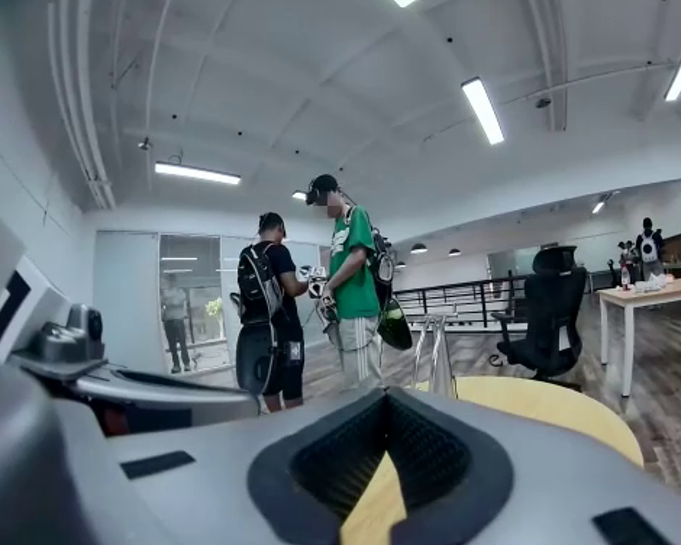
> Is the point at (296, 251) farther from the camera than the point at (493, 331)? True or false?
True
> Tell me the distance from the viewpoint to the point at (360, 97). Answer in feet. Just the number.
8.9
> Compute the depth of the point at (499, 112) in camera coordinates. Answer in feet. Just the number.
7.6
